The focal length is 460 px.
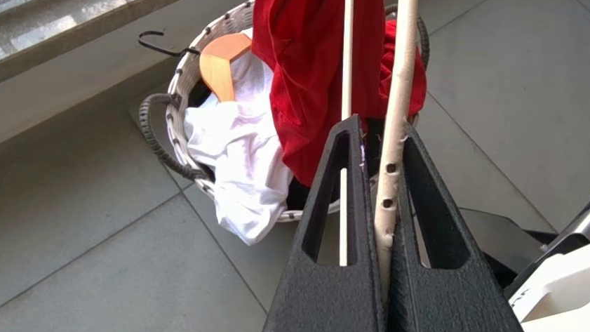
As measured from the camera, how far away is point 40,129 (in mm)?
933

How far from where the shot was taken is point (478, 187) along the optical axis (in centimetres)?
100.7

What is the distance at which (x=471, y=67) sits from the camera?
43.97 inches

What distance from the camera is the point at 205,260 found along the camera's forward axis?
0.923m

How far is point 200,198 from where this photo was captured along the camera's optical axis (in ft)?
3.175

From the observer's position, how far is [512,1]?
1.205 metres

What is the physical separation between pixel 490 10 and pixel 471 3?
5.2cm

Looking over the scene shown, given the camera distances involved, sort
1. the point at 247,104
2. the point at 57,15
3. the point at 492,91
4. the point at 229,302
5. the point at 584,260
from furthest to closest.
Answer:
the point at 492,91, the point at 229,302, the point at 57,15, the point at 247,104, the point at 584,260

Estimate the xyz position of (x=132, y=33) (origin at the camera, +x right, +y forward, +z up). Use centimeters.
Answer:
(-29.7, 86.1, 24.5)

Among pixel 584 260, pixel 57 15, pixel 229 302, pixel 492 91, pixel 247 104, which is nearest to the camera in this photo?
pixel 584 260

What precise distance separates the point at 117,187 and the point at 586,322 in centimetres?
87.5

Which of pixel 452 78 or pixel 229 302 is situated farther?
pixel 452 78

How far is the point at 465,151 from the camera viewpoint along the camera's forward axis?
40.74 inches

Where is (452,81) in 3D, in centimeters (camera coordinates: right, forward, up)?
(39.0, 109.8, 21.1)

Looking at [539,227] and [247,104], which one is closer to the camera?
[247,104]

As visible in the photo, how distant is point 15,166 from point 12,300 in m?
0.262

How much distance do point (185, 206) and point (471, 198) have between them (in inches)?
24.21

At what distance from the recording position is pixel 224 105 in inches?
26.08

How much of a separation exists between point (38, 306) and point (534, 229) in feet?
3.305

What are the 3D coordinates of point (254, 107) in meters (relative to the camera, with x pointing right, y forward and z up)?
(-0.056, 0.663, 0.085)

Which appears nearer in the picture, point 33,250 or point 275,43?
point 275,43

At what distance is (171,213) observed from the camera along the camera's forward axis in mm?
950

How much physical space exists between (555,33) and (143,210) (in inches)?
44.48
